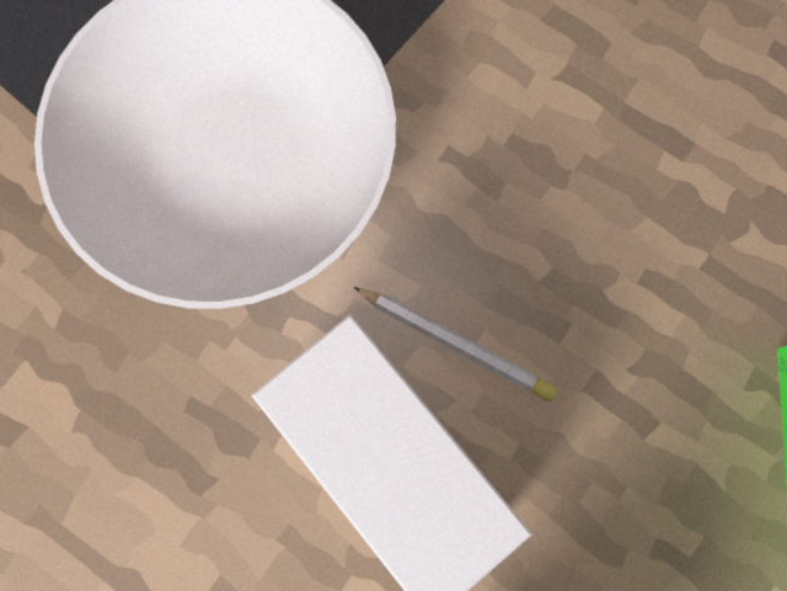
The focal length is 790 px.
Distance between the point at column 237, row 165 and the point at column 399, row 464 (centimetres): 17 cm
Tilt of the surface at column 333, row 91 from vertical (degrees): 54°
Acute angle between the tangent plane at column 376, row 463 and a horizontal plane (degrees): 0°
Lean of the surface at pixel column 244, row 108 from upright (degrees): 90°
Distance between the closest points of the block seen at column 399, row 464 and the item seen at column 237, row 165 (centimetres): 3 cm
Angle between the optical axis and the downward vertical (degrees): 11°
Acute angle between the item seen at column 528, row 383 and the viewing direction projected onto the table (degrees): 57°
